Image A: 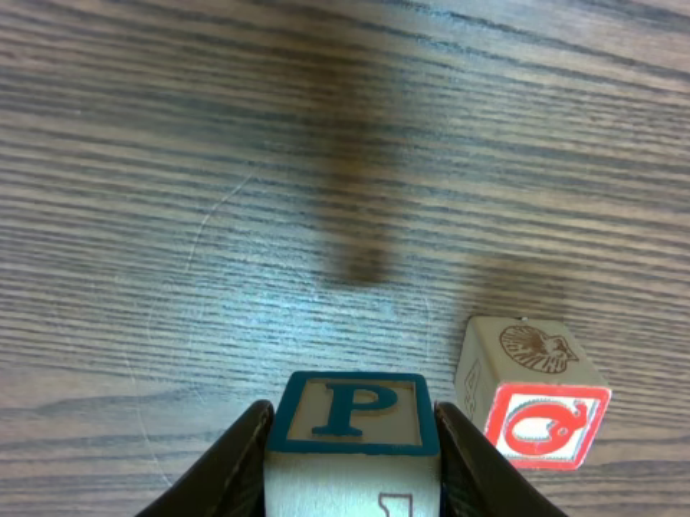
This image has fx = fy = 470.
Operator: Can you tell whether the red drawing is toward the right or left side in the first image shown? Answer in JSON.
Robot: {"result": "right"}
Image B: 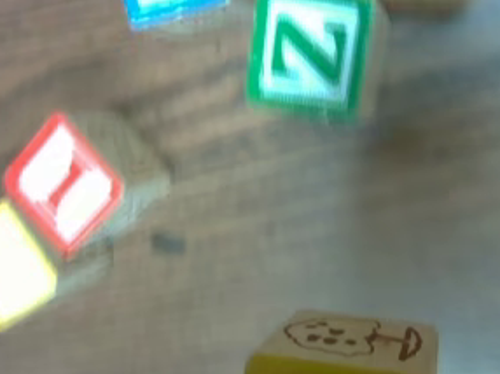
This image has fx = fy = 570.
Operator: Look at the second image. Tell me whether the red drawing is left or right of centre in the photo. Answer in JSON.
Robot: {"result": "left"}
